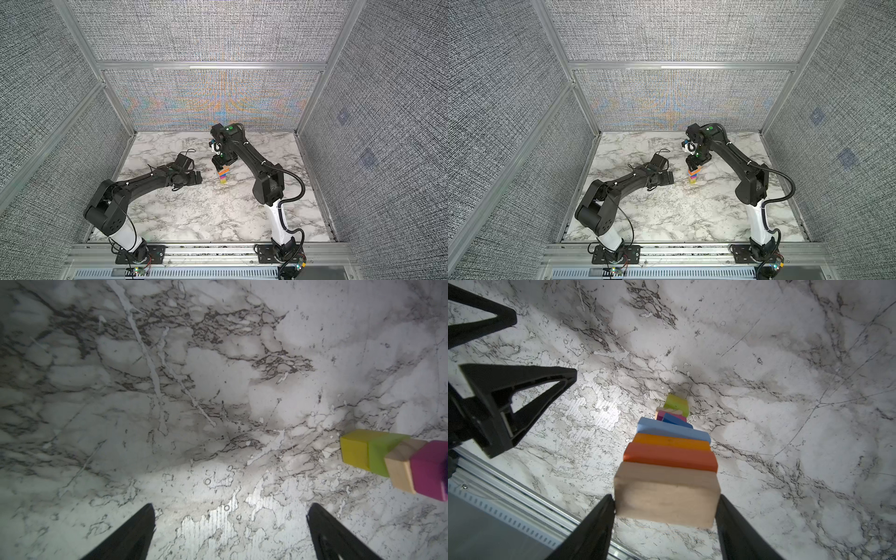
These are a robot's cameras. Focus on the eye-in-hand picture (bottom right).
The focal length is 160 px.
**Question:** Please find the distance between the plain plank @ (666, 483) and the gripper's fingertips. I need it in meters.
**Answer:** 0.018 m

